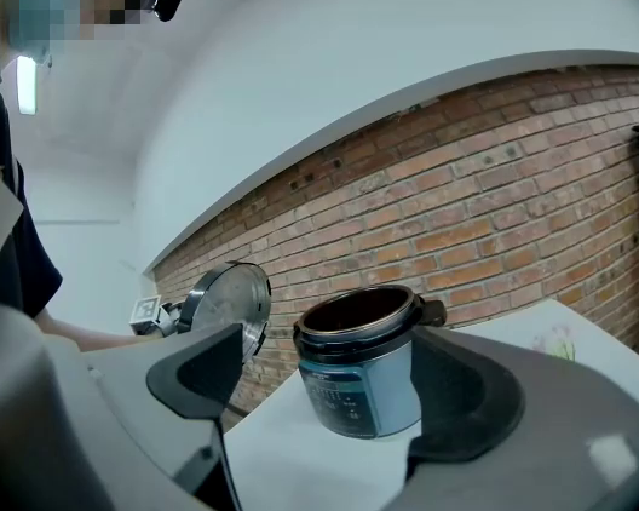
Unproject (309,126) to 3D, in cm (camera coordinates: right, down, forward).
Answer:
(-3.2, -37.7, 46.3)

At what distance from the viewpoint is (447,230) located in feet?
1.506

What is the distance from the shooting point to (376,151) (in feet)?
1.710

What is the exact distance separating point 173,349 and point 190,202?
1046mm

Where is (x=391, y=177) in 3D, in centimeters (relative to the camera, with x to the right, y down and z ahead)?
(22.4, -24.0, 51.4)

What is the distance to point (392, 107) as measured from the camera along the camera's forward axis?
408 mm

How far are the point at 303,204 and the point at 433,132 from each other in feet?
1.670

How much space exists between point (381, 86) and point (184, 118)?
1.245m

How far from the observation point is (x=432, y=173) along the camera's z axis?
0.455 metres

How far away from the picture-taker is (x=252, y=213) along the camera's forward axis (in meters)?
0.813

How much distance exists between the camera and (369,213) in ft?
1.843

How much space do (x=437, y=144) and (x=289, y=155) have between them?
18.51 inches

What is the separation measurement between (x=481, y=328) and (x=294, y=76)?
3.226 feet

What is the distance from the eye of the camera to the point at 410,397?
0.222m

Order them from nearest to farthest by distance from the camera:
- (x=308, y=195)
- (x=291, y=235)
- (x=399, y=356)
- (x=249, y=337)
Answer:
1. (x=399, y=356)
2. (x=249, y=337)
3. (x=308, y=195)
4. (x=291, y=235)

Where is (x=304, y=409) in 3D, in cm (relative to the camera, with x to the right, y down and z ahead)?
(-3.5, 35.2, 35.4)

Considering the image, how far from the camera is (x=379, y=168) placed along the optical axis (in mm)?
527

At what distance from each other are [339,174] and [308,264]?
347 mm

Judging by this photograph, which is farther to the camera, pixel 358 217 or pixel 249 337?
pixel 358 217

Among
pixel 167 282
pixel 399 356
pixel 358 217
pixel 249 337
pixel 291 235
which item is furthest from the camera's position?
pixel 167 282

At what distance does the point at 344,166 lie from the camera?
0.579 meters

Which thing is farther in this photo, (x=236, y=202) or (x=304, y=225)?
(x=236, y=202)

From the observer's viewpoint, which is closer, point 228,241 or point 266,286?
point 266,286
